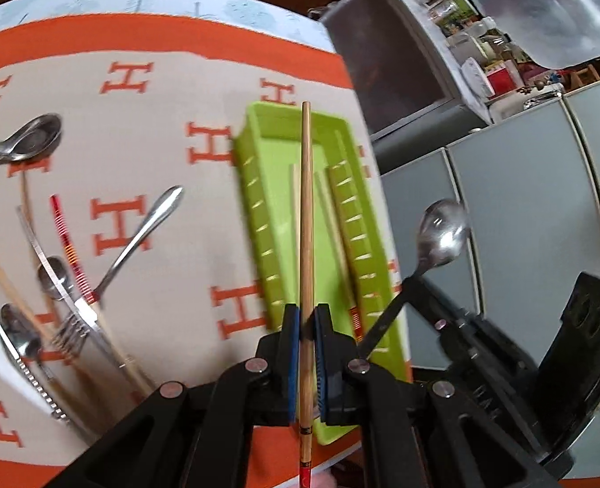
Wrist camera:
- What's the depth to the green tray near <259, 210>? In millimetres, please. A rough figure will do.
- roughly 224 millimetres
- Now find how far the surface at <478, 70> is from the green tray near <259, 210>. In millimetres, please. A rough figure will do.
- roughly 665 millimetres
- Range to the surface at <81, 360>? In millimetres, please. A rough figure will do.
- roughly 139 millimetres
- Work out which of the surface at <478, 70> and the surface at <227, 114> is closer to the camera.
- the surface at <227, 114>
